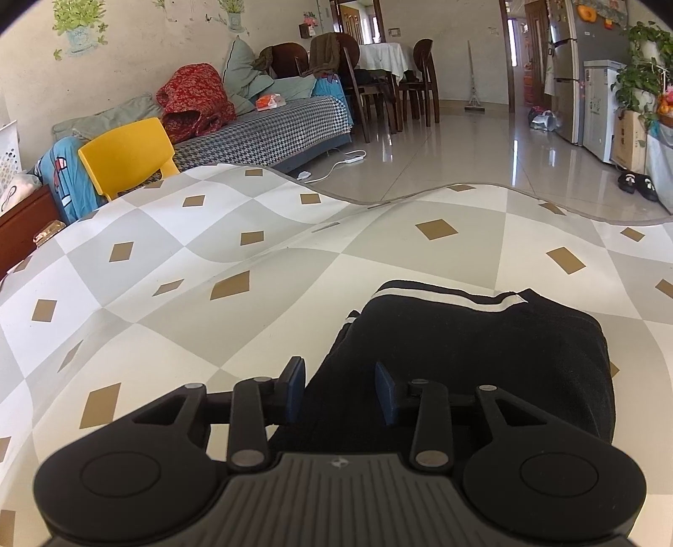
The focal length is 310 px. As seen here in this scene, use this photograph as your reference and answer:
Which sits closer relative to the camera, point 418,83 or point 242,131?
point 242,131

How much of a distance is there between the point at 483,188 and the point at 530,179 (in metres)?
1.231

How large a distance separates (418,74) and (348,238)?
2.769m

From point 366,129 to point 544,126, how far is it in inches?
80.22

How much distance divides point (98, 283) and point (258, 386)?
526mm

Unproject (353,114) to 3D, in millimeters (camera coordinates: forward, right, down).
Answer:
(1990, 109, -1274)

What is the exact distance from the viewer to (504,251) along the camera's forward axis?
33.1 cm

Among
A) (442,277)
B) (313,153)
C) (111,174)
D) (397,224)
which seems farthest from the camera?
(313,153)

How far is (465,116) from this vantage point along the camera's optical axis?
2.949 metres

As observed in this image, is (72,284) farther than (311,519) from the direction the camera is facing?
Yes

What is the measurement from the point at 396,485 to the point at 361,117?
2.282m

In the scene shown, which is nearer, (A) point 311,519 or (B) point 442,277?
(A) point 311,519

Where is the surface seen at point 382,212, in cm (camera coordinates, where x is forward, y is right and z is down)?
(45.1, 6.5, -11.7)

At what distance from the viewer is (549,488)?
4.0 centimetres

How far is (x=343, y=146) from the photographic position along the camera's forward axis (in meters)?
1.963

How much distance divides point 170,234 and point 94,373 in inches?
13.99

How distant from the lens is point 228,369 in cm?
22.6

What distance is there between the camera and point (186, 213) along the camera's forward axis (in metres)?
0.568

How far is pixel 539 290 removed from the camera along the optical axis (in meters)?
0.272

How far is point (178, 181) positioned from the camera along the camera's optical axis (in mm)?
674

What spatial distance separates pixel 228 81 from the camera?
61.98 inches

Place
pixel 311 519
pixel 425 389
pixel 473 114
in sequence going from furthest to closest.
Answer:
pixel 473 114 > pixel 425 389 > pixel 311 519

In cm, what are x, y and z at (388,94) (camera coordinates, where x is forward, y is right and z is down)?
(207.2, 38.4, -153.8)
